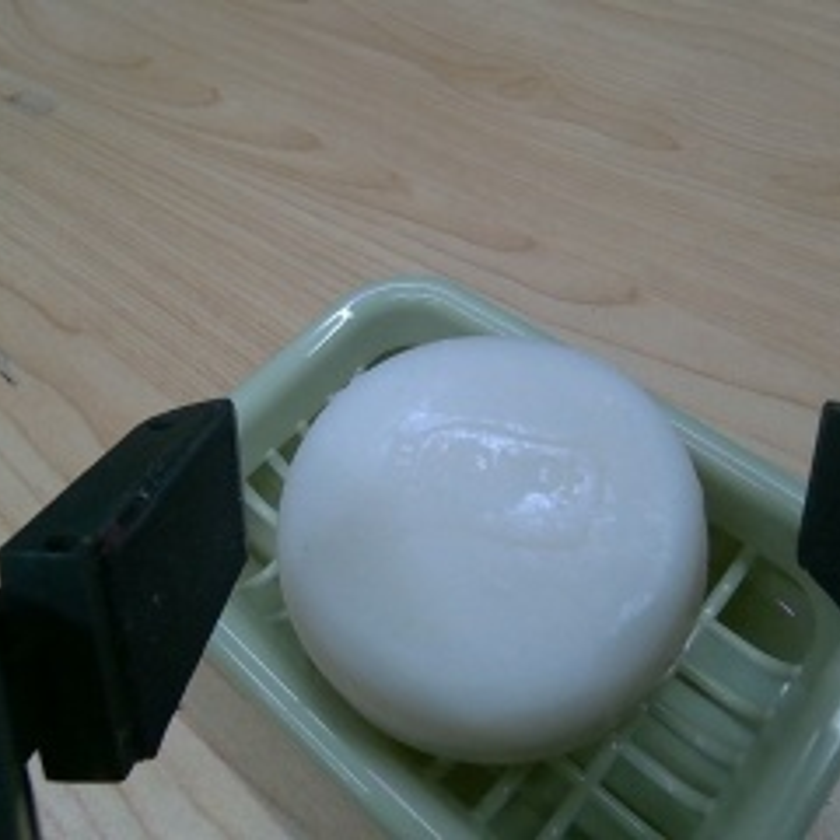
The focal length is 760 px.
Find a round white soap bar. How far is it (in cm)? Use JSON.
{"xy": [495, 547], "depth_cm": 10.7}
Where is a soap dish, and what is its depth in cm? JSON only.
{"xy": [715, 764], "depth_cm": 11.7}
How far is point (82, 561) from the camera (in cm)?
6.3
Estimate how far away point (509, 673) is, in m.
0.100
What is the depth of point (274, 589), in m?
0.137
